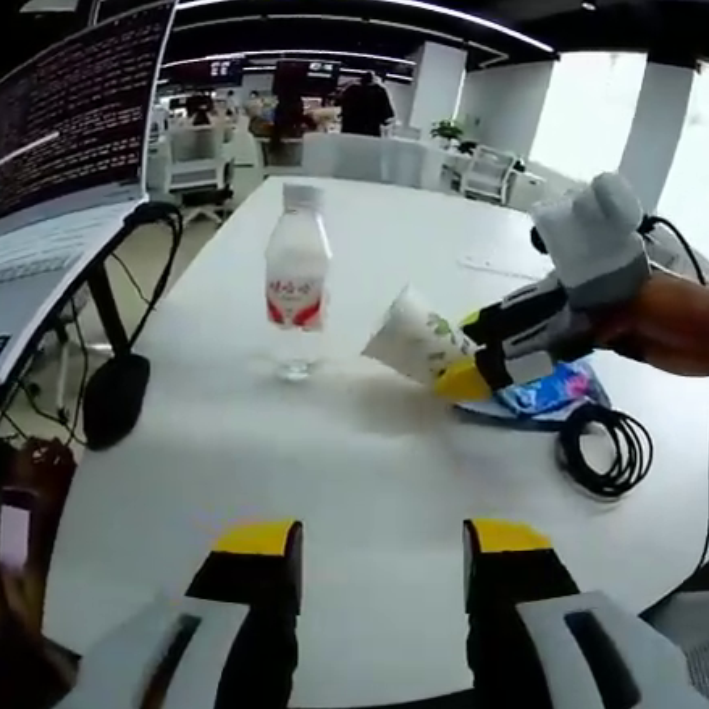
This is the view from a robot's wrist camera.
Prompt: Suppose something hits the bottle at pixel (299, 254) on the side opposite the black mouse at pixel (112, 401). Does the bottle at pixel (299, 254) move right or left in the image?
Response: left

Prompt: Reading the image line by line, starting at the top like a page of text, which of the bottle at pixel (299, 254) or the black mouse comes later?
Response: the black mouse

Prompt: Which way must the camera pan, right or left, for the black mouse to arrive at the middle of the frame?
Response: left

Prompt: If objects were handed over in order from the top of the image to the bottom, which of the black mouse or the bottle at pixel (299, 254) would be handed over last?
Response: the black mouse

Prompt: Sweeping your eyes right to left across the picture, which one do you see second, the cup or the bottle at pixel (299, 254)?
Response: the bottle

